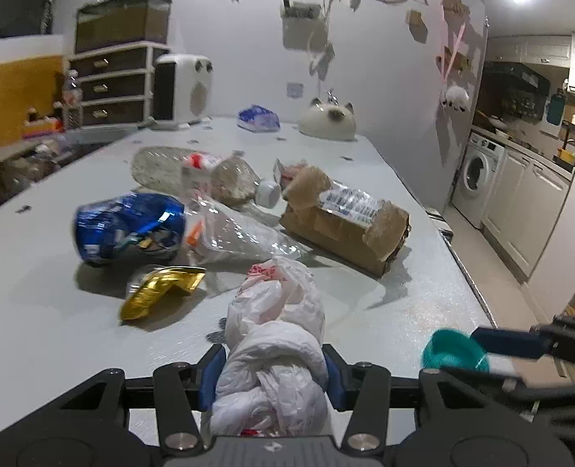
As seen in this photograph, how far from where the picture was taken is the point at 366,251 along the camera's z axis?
0.290 m

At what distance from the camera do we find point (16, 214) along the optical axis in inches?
13.05

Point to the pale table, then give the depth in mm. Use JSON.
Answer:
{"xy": [25, 329], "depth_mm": 171}

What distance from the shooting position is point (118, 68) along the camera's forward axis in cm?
78.7

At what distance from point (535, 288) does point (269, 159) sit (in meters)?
1.993

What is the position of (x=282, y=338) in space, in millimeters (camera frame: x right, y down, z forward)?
(-2, 41, 118)

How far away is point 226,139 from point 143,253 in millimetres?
582

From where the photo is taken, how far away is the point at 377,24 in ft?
2.850

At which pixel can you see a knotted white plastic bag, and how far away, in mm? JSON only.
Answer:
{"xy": [277, 309], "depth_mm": 143}

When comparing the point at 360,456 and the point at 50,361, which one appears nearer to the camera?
the point at 360,456

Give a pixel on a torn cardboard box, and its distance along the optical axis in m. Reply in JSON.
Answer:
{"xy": [348, 222], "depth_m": 0.300}

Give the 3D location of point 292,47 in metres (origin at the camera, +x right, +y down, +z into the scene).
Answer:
(0.024, -0.656, 0.943)

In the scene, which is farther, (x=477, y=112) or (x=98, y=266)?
(x=477, y=112)

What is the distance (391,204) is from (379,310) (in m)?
0.091

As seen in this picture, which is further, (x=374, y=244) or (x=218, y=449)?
(x=374, y=244)

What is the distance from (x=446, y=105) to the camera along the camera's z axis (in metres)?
0.950

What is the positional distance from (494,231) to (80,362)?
277.0cm

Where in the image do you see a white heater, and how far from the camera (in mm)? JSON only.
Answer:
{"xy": [184, 92], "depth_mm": 787}

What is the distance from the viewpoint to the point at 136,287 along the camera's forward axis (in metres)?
0.213

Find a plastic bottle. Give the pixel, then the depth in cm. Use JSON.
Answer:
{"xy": [199, 176], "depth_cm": 36.1}

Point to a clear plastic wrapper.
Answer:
[232,238]

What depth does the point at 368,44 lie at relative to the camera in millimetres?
911

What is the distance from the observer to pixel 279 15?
0.886 metres
